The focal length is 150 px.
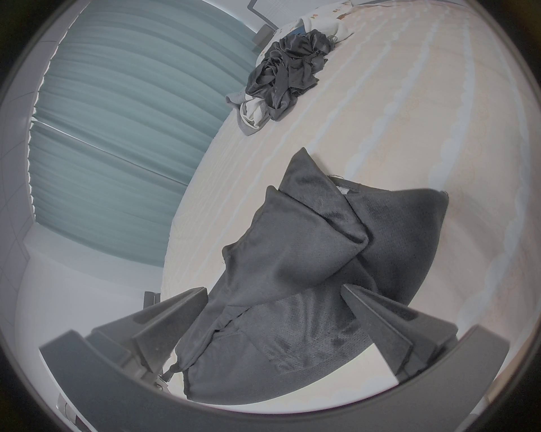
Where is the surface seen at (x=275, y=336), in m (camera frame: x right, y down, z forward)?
(0.005, 0.116, 0.117)

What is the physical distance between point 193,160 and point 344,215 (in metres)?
1.648

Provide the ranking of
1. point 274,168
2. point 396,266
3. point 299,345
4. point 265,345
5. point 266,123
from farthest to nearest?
1. point 266,123
2. point 274,168
3. point 265,345
4. point 299,345
5. point 396,266

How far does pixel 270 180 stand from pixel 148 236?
223.7 centimetres

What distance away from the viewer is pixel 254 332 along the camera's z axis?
13.7cm

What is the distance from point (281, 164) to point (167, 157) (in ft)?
5.136

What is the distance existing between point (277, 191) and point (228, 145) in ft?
1.598

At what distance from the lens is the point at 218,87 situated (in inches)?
40.71

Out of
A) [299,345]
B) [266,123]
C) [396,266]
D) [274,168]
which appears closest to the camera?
[396,266]

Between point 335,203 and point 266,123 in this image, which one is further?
point 266,123

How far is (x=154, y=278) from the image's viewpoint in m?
1.861

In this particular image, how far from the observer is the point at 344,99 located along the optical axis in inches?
6.51

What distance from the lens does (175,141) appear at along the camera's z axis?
1.182 meters

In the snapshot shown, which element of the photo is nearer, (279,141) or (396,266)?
(396,266)

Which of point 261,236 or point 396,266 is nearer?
point 396,266

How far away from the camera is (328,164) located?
0.158m

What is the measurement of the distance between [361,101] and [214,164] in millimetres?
593

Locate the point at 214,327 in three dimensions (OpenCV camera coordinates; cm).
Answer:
(-9.2, 18.1, 19.3)

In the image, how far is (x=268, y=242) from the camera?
165 mm

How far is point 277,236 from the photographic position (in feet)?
0.512

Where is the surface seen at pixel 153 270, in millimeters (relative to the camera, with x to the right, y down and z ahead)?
(-1933, 895, 1932)

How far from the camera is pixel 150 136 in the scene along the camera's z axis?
104.7 centimetres

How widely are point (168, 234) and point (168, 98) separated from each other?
65.39 inches
